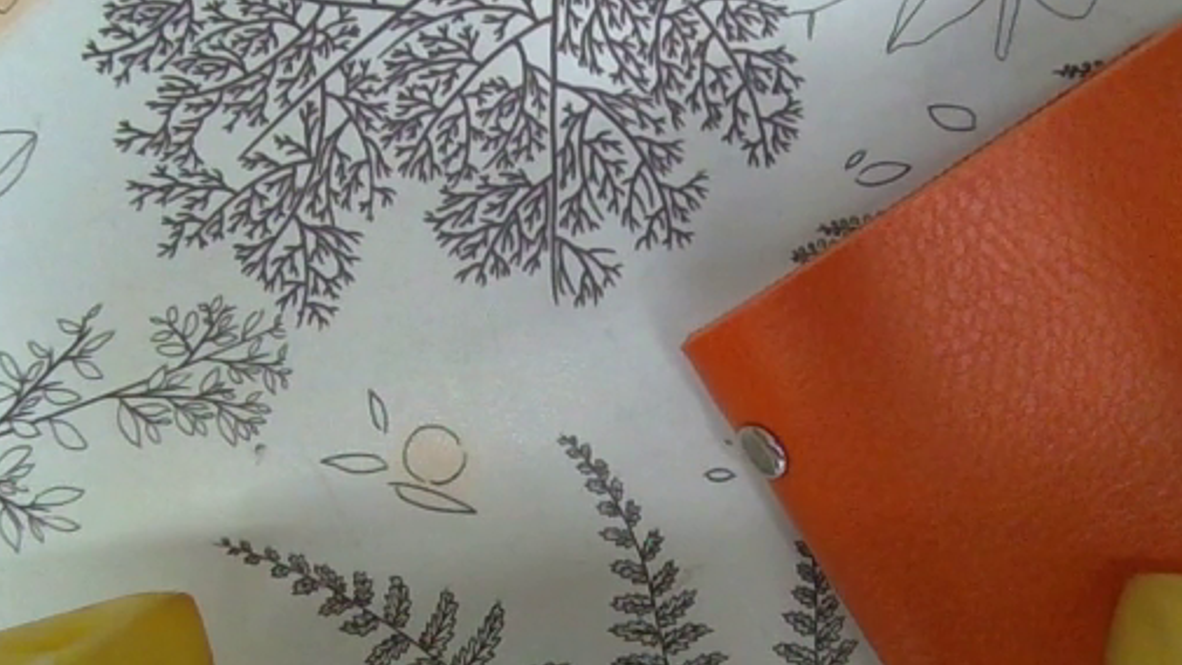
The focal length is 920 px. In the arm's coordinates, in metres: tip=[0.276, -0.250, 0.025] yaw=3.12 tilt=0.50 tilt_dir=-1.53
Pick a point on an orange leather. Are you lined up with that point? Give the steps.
Orange leather: at (1089, 366)
Going straight down, the gripper lands at: (663, 596)
Error right in the image ≈ 0.043 m
Error up in the image ≈ 0.026 m
Image right, in the arm's axes = (cos(yaw), sin(yaw)) = (cos(3.12), sin(3.12)) = (-1.000, 0.022)
Image up, in the arm's axes = (-sin(yaw), cos(yaw)) = (-0.022, -1.000)
Move = error right · image right + error up · image up = 0.043 · (-1.000, 0.022) + 0.026 · (-0.022, -1.000) = (-0.044, -0.025) m
Target = tip + move = (0.276, -0.250) + (-0.044, -0.025) = (0.232, -0.275) m
Distance to move = √((-0.044)² + (-0.025)²) = 0.051 m
Lined up (within 0.02 m)? 0.051 ≥ 0.02, so no
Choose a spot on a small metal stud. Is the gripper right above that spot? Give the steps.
Small metal stud: at (757, 441)
Going straight down, the gripper lands at: (663, 596)
Error right in the image ≈ 0.011 m
Error up in the image ≈ 0.019 m
Image right, in the arm's axes = (cos(yaw), sin(yaw)) = (cos(3.12), sin(3.12)) = (-1.000, 0.022)
Image up, in the arm's axes = (-sin(yaw), cos(yaw)) = (-0.022, -1.000)
Move = error right · image right + error up · image up = 0.011 · (-1.000, 0.022) + 0.019 · (-0.022, -1.000) = (-0.011, -0.019) m
Target = tip + move = (0.276, -0.250) + (-0.011, -0.019) = (0.265, -0.269) m
Distance to move = √((-0.011)² + (-0.019)²) = 0.022 m
Lined up (within 0.02 m)? 0.022 ≥ 0.02, so no
